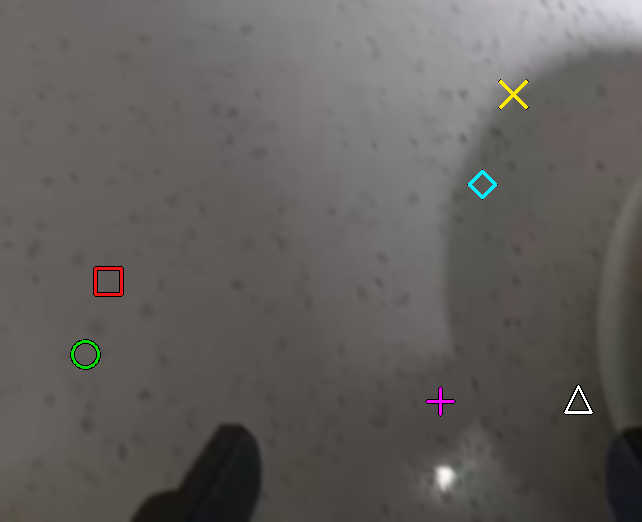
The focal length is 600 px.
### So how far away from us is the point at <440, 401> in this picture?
Roughly 18.0cm.

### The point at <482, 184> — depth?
Roughly 19.2cm.

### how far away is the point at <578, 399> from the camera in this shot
Roughly 18.6cm.

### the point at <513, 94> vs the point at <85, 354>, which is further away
The point at <513, 94>.

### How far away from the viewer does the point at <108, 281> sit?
Roughly 17.2cm.

